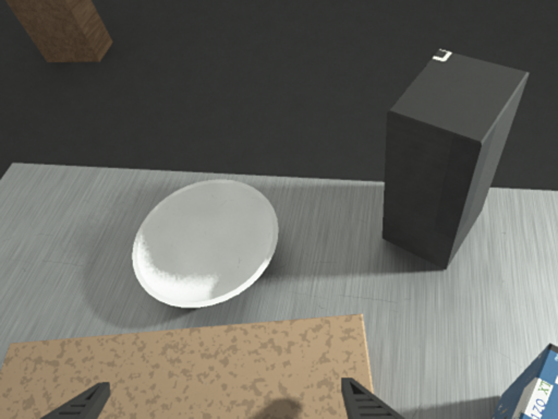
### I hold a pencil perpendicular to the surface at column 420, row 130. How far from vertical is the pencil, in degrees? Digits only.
89

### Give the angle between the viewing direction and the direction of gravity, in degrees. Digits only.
37

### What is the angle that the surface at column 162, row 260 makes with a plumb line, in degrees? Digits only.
49

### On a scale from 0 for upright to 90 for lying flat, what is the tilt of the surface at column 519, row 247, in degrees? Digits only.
90

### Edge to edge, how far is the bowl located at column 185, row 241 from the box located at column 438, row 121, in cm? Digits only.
6

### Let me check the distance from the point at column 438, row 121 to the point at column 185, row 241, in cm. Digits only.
17

